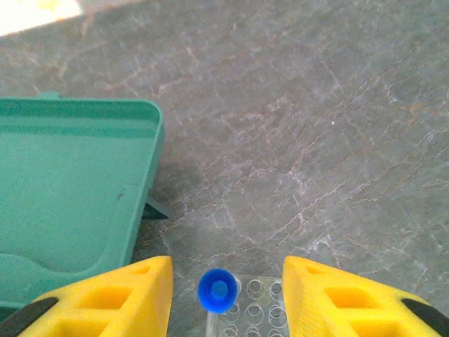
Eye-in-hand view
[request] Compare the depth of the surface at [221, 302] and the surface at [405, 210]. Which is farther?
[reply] the surface at [405, 210]
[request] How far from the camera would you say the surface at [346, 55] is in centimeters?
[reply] roughly 32.5 cm
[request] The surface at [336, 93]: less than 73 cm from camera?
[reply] yes
